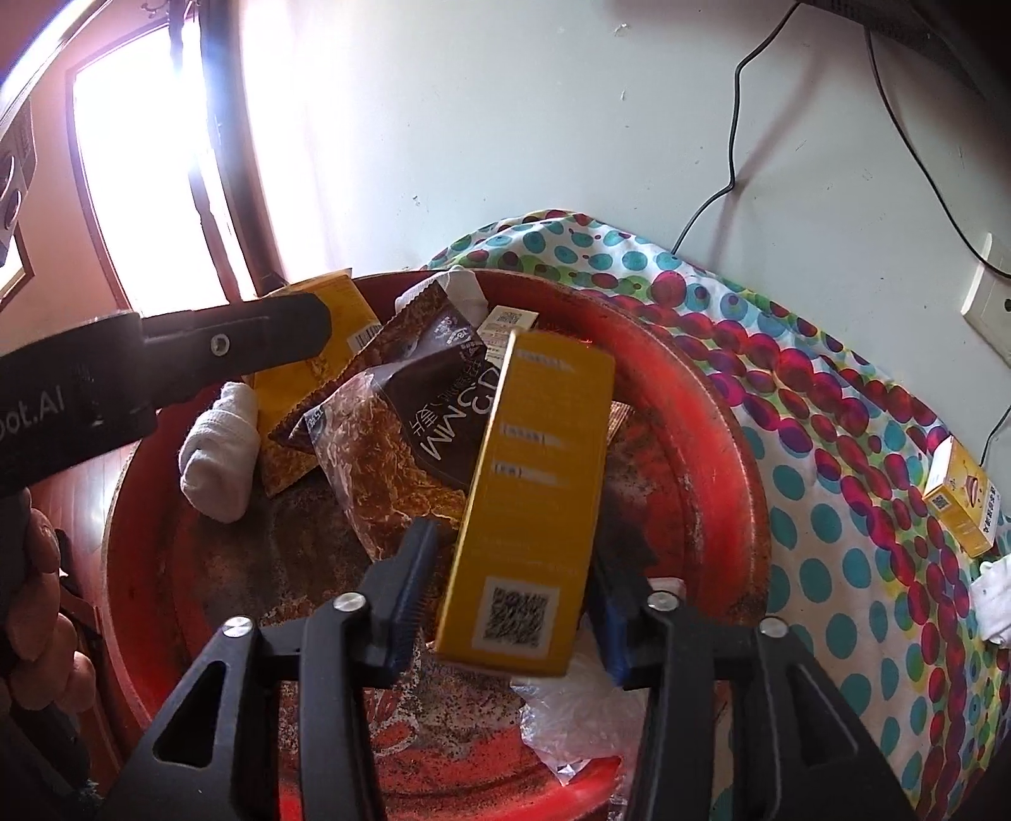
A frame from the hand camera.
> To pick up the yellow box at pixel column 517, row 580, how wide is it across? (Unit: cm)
About 2.9 cm.
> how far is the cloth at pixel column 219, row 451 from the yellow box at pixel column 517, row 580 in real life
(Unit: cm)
It comes to 16.0 cm.
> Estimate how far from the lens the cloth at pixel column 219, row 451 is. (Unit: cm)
15.1 cm from the camera.
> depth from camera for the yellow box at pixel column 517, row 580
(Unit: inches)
Roughly 3.1 in.
